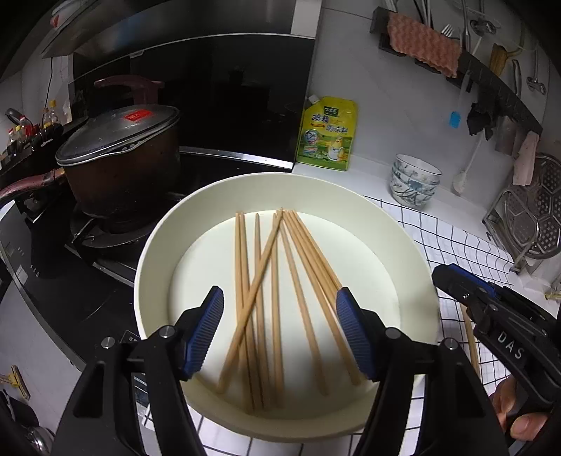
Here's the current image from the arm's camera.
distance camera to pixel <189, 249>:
239 millimeters.
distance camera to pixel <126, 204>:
209 millimeters.
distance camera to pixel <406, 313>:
201 millimeters.
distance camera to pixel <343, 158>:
479 millimeters.
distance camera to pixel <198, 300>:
198 millimeters.
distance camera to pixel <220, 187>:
250 millimeters.
